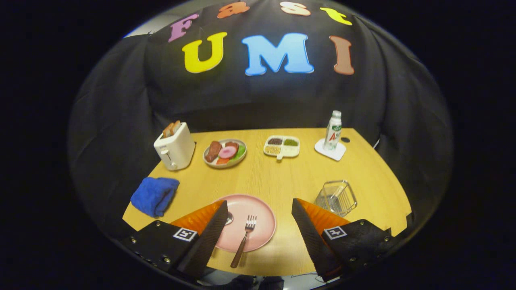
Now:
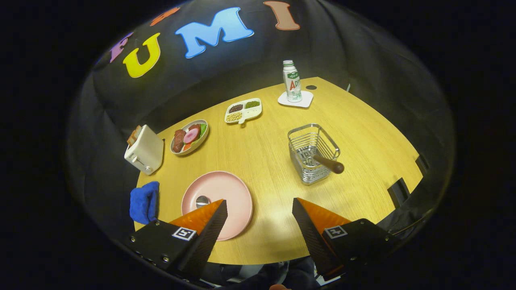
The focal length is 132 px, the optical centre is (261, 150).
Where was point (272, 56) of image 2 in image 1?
[321, 98]
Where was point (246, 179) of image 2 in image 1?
[271, 209]
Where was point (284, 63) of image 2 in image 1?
[333, 113]
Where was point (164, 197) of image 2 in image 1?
[181, 197]
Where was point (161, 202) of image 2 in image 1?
[175, 201]
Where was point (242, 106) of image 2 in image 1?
[282, 141]
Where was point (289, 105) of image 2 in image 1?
[323, 154]
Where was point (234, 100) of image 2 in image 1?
[274, 132]
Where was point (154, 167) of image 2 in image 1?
[179, 166]
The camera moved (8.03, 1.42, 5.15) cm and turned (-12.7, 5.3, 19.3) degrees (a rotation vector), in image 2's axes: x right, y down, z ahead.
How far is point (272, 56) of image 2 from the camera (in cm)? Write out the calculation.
Same point in image 1: (321, 98)
Lens distortion: too large to triangulate
Estimated depth ≈ 49.6 cm
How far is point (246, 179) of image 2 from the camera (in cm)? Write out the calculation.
Same point in image 1: (271, 209)
Lens distortion: too large to triangulate
Estimated depth ≈ 31.1 cm
